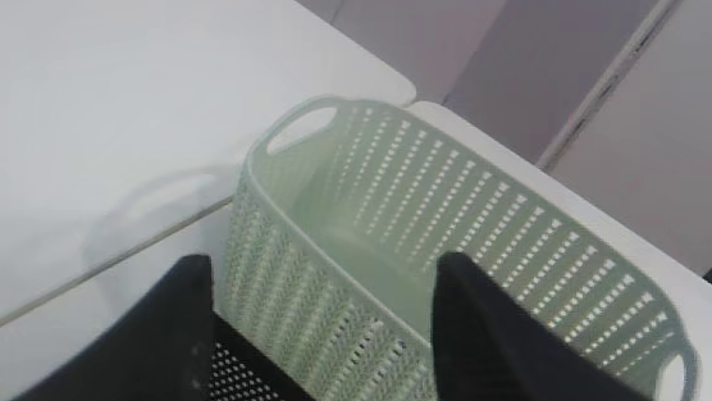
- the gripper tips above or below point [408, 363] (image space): above
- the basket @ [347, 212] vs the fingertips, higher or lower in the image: higher
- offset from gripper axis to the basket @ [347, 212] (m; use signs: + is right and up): (0.018, -0.122)
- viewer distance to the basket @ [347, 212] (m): 0.409
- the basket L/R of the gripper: right
